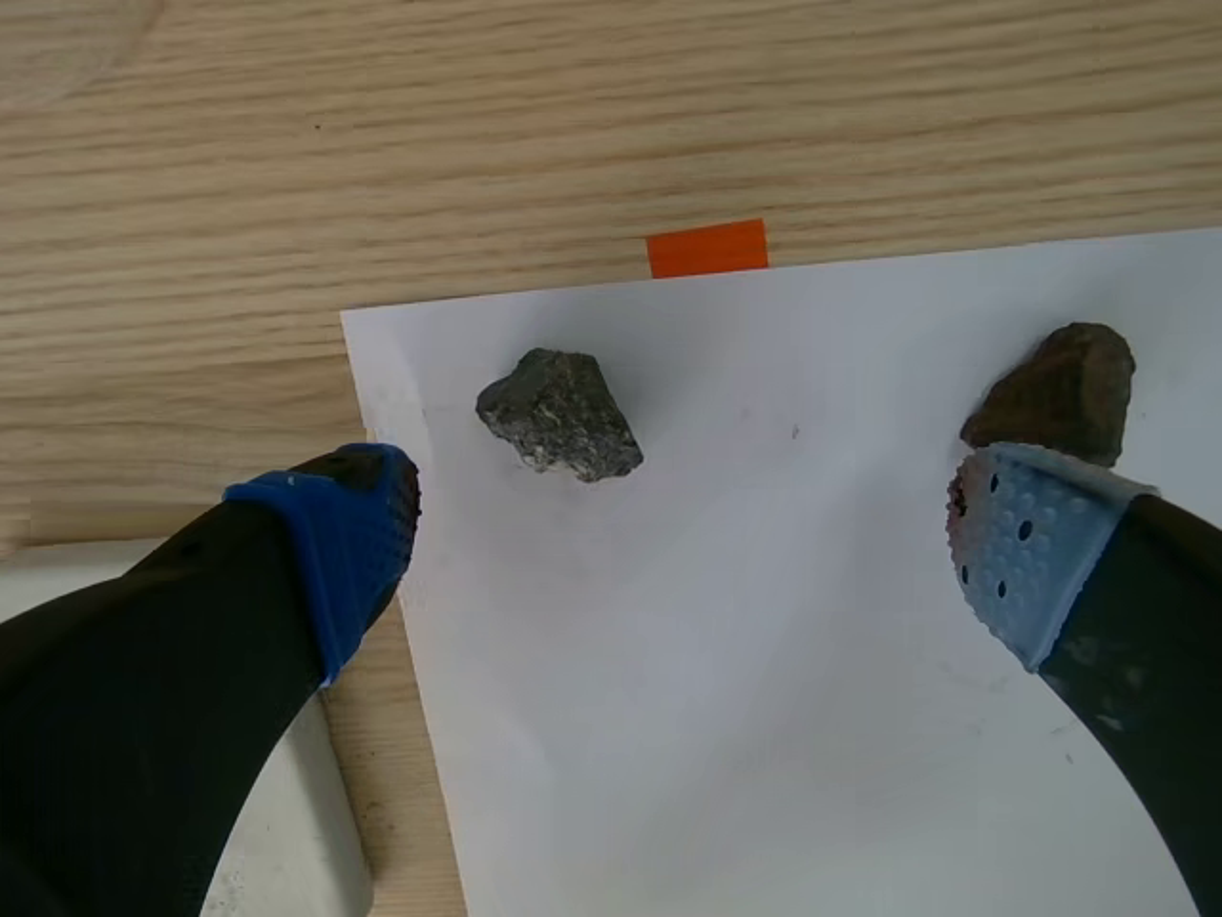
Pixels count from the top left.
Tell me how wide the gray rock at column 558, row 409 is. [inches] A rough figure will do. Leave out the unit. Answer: 1
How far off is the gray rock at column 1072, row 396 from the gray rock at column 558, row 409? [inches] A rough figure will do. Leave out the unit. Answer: 3
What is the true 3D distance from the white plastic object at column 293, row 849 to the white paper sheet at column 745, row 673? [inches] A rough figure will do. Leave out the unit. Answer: 4
